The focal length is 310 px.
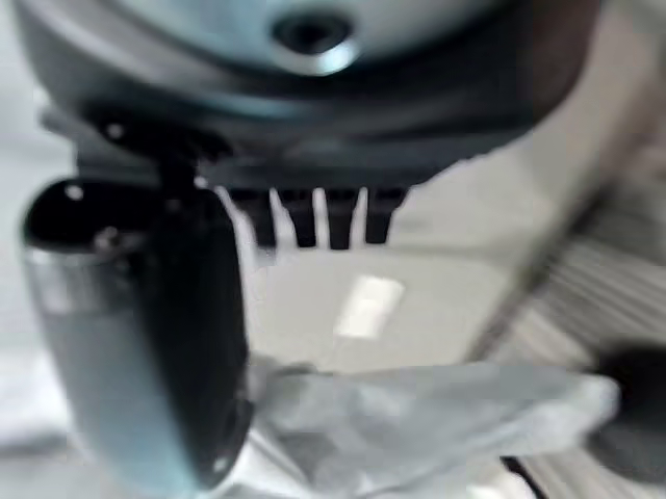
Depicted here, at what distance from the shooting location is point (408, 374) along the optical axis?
214 millimetres

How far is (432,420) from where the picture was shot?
19.9cm

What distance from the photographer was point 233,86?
45mm

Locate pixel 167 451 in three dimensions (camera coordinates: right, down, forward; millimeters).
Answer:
(-42, 48, 79)

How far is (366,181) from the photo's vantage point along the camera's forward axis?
7.6 cm

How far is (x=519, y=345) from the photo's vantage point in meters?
0.81

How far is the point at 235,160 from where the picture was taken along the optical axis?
6.2cm

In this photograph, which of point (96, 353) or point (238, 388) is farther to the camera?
point (238, 388)

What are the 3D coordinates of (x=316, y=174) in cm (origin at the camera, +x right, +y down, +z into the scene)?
(-0.3, -1.9, 7.0)

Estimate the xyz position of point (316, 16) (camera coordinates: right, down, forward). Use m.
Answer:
(-0.002, -0.033, 0.042)

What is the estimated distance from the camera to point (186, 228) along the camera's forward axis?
2.37 inches

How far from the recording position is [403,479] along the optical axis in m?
0.19

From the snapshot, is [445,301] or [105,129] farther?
[445,301]

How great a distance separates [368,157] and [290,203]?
5.6 cm

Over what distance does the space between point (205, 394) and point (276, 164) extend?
0.188 feet

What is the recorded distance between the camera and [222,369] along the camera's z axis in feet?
0.26

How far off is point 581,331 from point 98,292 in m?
0.90

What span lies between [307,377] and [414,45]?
0.17 m

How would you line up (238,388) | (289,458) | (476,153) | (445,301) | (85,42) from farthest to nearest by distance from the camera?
(445,301)
(289,458)
(238,388)
(476,153)
(85,42)

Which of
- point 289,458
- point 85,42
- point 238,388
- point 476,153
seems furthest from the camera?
point 289,458

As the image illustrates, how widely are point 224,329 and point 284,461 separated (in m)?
0.11

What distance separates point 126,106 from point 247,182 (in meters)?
0.03

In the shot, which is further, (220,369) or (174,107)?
(220,369)
